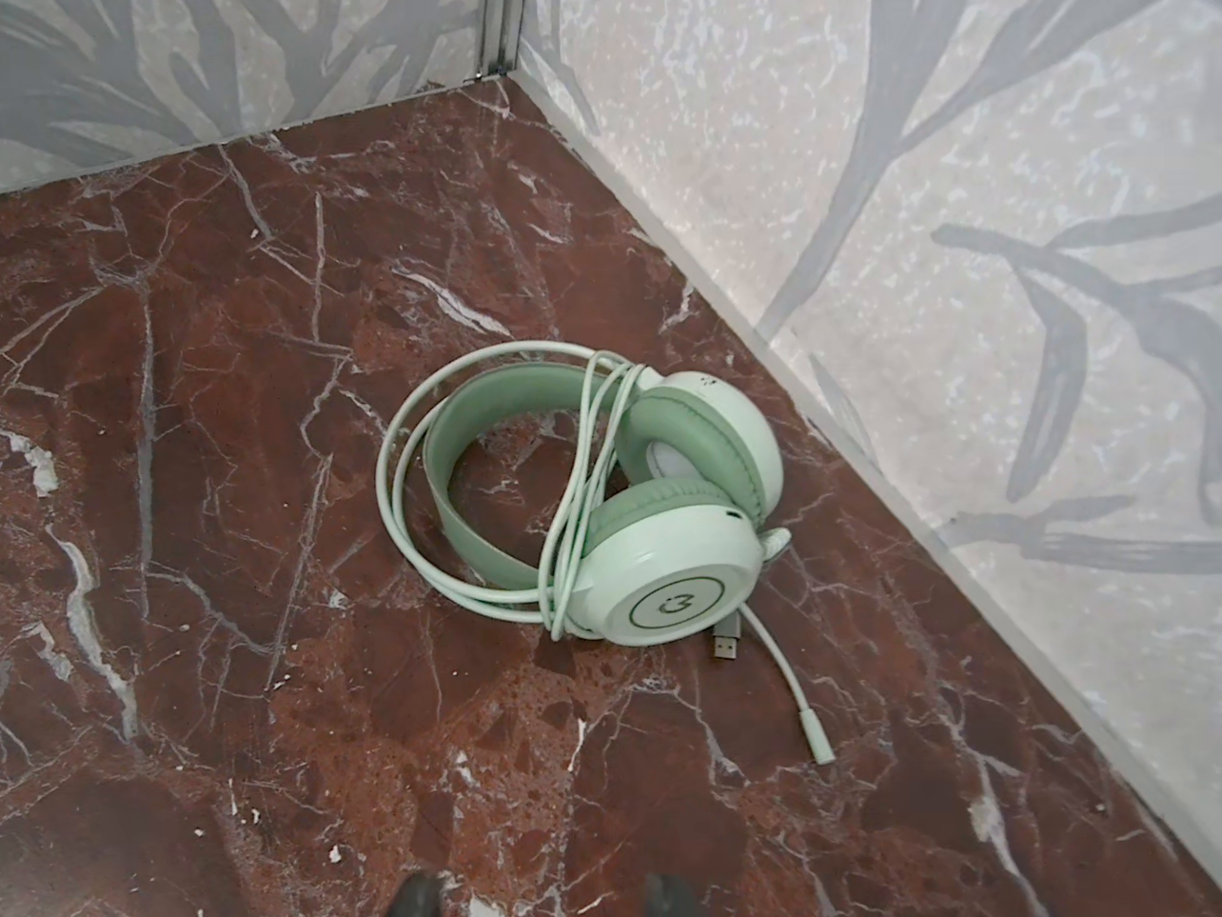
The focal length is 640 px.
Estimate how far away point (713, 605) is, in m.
0.348
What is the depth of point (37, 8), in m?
0.451
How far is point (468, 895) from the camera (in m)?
0.314
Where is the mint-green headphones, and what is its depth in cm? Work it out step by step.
Position in the image: (649, 560)
Edge pixels: (590, 636), (704, 375)
Span in pixels = sqrt((704 - 590)**2 + (636 - 375)**2) = 285 px
Physical span ~ 14.9 cm
Distance from the camera = focal length * physical span / span in pixels = 640 * 14.9 / 285 = 33.5 cm
